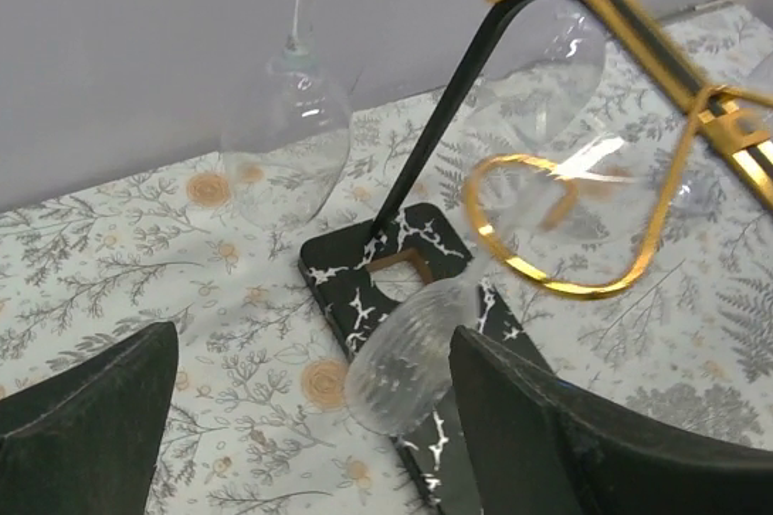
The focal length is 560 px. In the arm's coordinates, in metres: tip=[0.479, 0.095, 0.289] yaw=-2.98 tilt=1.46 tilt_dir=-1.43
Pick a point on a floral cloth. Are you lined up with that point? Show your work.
Floral cloth: pixel (281, 504)
Spot straight below the gripper: (263, 514)
Gap right in the picture ~ 0.012 m
Gap up in the picture ~ 0.007 m
Picture right, in the arm's axes = (cos(yaw), sin(yaw)) = (cos(-2.98), sin(-2.98)) = (-0.987, -0.161)
Picture up, in the arm's axes = (-sin(yaw), cos(yaw)) = (0.161, -0.987)
Move = gap right * picture right + gap up * picture up = 0.012 * (-0.987, -0.161) + 0.007 * (0.161, -0.987) = (-0.011, -0.009) m
Goal = tip + move = (0.479, 0.095) + (-0.011, -0.009) = (0.468, 0.086) m
Distance to move = sqrt((-0.011)**2 + (-0.009)**2) = 0.014 m
Lined up (within 0.02 m)? 0.014 < 0.02, so yes
